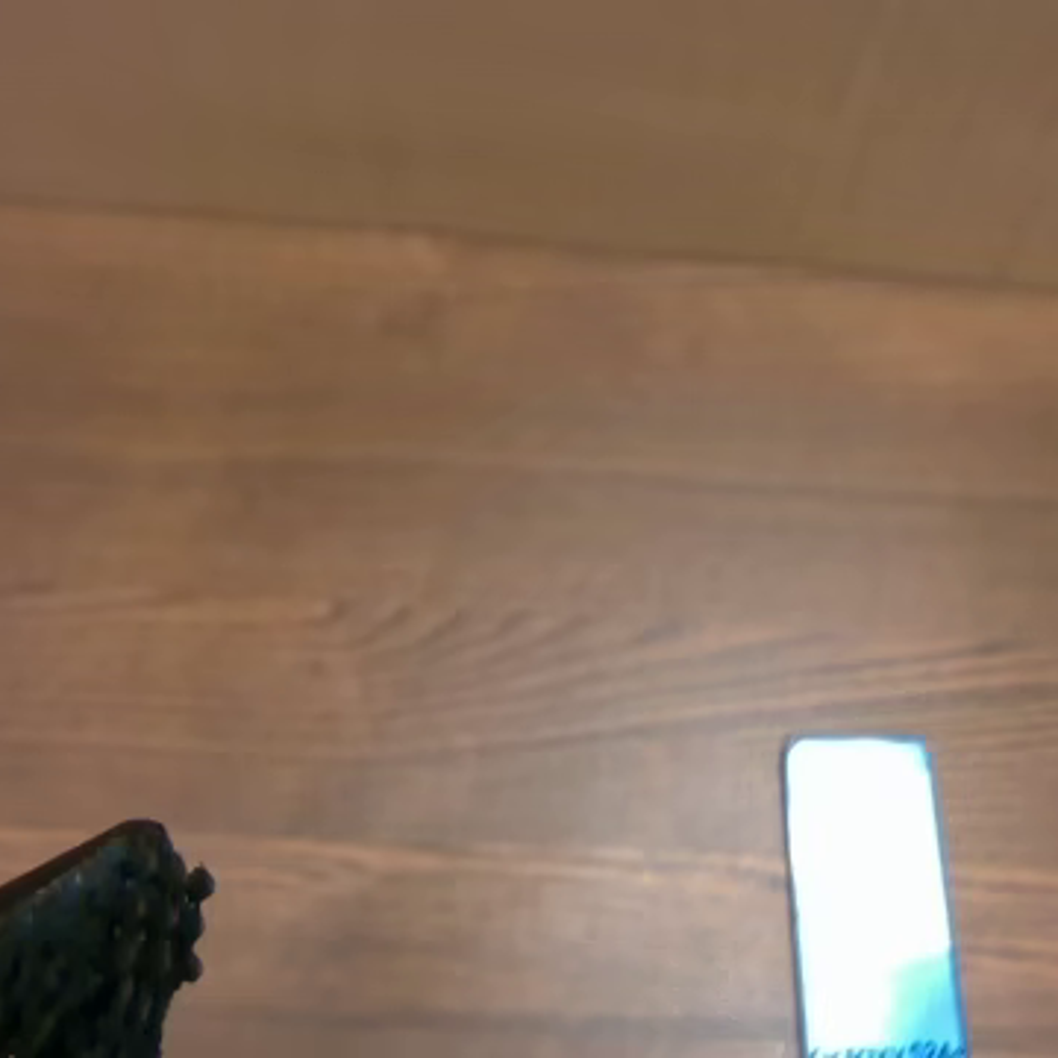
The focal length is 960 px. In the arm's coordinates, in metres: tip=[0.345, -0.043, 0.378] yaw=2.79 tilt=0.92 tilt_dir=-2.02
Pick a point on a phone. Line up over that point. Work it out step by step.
Phone: pixel (874, 936)
Where the gripper would land: (531, 968)
Error right in the image ≈ 0.162 m
Error up in the image ≈ 0.017 m
Image right, in the arm's axes = (cos(yaw), sin(yaw)) = (cos(2.79), sin(2.79)) = (-0.939, 0.344)
Image up, in the arm's axes = (-sin(yaw), cos(yaw)) = (-0.344, -0.939)
Move = error right · image right + error up · image up = 0.162 · (-0.939, 0.344) + 0.017 · (-0.344, -0.939) = (-0.158, 0.040) m
New position = tip + move = (0.345, -0.043) + (-0.158, 0.040) = (0.187, -0.003) m
Distance to move = √((-0.158)² + 0.040²) = 0.163 m
Already lined up (within 0.02 m)? 0.163 ≥ 0.02, so no
